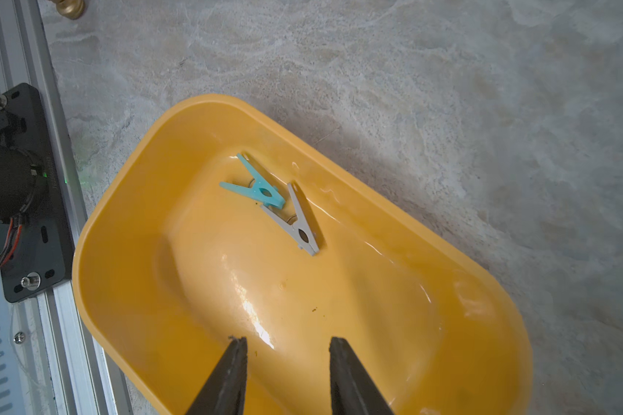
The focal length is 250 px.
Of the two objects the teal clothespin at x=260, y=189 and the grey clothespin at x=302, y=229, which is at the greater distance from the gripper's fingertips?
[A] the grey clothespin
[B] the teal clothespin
B
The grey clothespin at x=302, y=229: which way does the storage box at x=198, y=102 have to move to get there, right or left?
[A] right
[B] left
A
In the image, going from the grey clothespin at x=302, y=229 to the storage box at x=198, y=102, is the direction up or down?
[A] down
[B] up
B
